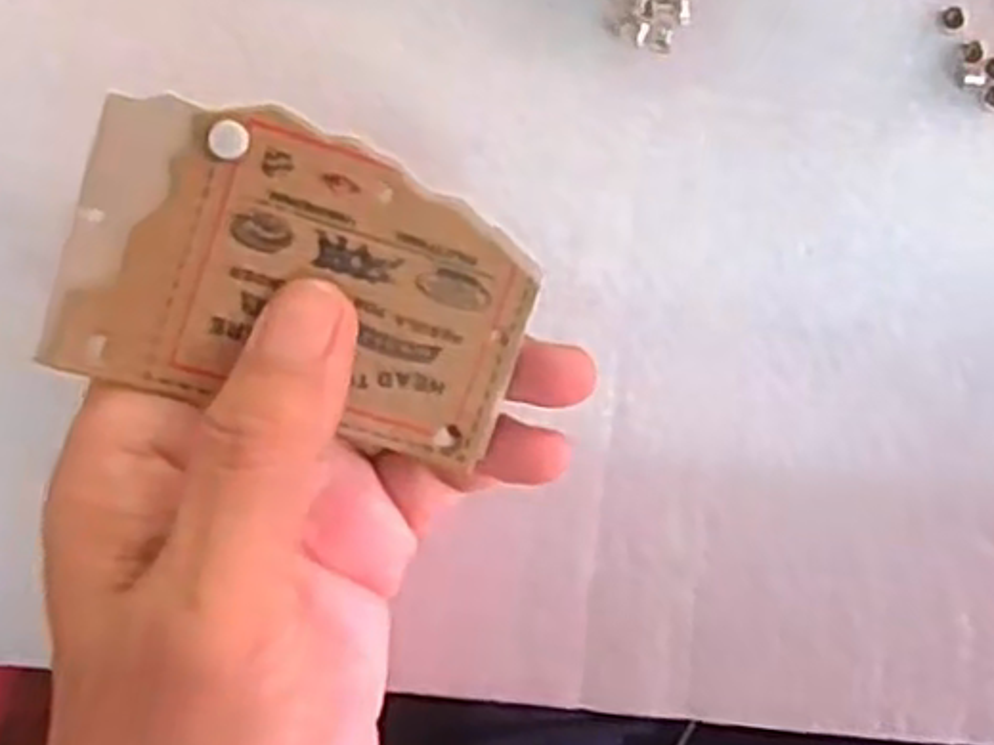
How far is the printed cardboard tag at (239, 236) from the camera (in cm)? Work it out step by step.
Opposite edges: (73, 216), (524, 338)
Physical size ~ 8.7 cm
Apparent size = sqrt((524 - 73)**2 + (338 - 216)**2) = 467 px
Focal length ~ 1250 px
Distance from the camera = focal length * physical size / apparent size = 1250 * 8.7 / 467 = 23.3 cm
